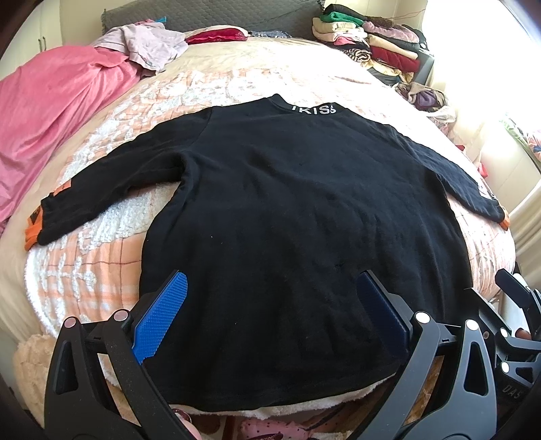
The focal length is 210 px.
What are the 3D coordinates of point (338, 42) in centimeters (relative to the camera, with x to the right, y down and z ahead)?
(53.6, -135.4, 114.6)

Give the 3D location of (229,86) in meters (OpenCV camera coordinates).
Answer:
(-0.104, -0.327, 0.446)

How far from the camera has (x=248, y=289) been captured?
16.6 cm

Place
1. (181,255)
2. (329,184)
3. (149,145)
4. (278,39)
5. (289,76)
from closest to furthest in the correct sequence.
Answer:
(181,255), (329,184), (149,145), (289,76), (278,39)

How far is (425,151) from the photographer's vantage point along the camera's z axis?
0.335m

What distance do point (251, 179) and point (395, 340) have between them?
0.210 m

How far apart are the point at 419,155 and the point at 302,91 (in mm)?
314

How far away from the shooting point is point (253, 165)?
0.253m

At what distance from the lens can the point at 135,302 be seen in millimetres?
152

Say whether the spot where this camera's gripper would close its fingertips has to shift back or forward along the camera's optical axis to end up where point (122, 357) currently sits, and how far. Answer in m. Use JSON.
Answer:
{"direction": "back", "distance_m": 0.088}

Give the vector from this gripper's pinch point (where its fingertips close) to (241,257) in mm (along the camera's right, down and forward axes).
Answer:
(-25, 1, 47)

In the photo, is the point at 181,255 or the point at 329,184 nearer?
the point at 181,255

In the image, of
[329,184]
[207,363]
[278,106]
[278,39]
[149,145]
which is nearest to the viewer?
[207,363]

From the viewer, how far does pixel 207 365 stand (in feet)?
0.436

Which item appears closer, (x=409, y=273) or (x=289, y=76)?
(x=409, y=273)

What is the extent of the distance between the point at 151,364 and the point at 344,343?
0.171 metres

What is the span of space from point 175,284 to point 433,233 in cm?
30.1

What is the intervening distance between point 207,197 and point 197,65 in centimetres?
71.6

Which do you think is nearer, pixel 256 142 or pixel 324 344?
pixel 324 344

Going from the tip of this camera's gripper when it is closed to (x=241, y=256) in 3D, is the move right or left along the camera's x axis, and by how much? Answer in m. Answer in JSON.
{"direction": "left", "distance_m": 0.025}

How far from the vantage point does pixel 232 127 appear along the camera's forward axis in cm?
30.0

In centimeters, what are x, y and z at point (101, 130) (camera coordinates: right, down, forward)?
(-37.3, -18.9, 31.8)

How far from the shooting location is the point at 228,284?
16.5 centimetres

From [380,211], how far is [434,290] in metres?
0.123

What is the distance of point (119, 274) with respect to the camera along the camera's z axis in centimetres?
16.3

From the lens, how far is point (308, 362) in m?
0.144

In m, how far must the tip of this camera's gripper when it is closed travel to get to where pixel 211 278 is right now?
0.062
